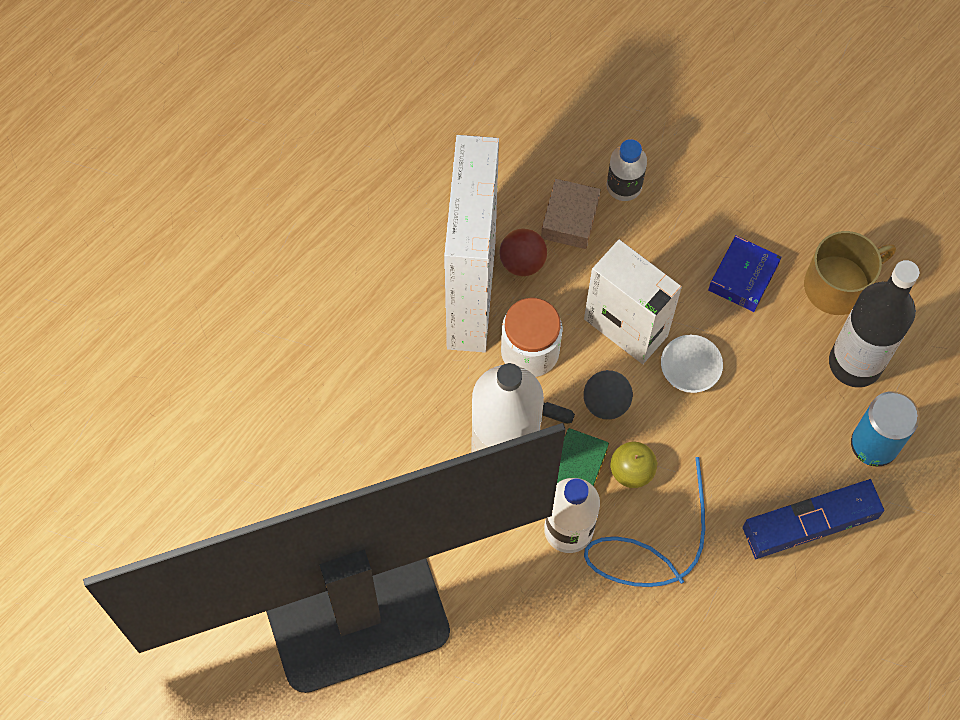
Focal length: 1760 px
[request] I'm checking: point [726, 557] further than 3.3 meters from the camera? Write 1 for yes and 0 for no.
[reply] 0
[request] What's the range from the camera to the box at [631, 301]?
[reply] The distance between the camera and the box at [631, 301] comes out to 2.29 meters.
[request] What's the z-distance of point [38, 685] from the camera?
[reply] Point [38, 685] lies at roughly 2.26 meters from the camera.
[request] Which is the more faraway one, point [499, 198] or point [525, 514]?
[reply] In this photo, of point [499, 198] and point [525, 514], the more distant one is point [499, 198].
